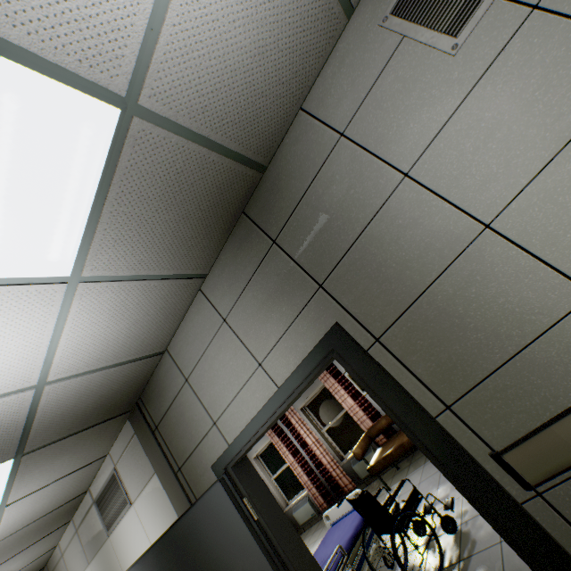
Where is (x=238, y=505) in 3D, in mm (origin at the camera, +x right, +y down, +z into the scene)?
(-382, 1795, 2330)

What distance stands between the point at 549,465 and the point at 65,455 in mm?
3964

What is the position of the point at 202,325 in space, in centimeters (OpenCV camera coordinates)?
(-75, 36, 256)

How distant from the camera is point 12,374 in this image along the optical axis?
1811 mm

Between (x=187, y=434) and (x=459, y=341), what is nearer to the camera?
(x=459, y=341)

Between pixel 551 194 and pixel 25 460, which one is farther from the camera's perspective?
pixel 25 460

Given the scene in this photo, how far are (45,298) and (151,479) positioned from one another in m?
2.60

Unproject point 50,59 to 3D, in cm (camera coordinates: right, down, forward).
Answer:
(-82, -79, 100)

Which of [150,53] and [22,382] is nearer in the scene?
[150,53]

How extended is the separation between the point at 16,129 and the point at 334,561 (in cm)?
454

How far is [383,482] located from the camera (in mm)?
5719

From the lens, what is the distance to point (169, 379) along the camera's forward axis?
9.43 feet

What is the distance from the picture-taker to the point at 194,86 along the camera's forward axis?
4.49 feet

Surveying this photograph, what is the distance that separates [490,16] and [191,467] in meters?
3.82

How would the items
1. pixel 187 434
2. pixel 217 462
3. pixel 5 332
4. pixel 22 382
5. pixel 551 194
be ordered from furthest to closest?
pixel 187 434 > pixel 217 462 > pixel 22 382 > pixel 5 332 > pixel 551 194

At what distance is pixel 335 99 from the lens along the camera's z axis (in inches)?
69.9

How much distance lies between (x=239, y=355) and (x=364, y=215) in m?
1.44

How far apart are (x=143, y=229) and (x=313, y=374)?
1434 millimetres

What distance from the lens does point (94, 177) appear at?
1.35 meters

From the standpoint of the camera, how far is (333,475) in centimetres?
734

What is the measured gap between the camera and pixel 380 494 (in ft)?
19.3

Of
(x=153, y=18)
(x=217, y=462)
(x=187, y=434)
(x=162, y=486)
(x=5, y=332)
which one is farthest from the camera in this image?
(x=162, y=486)

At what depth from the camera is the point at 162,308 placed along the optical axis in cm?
237
